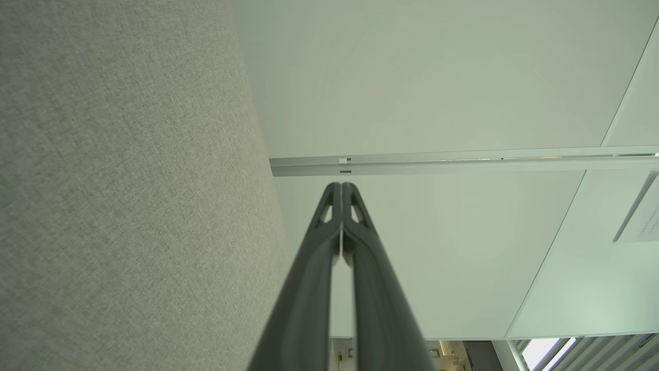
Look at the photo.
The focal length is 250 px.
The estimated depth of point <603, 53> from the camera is 55.1 cm.
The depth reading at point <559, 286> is 91.9 cm.
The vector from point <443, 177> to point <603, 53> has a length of 47.1 cm.
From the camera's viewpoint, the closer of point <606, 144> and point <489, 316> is point <606, 144>.
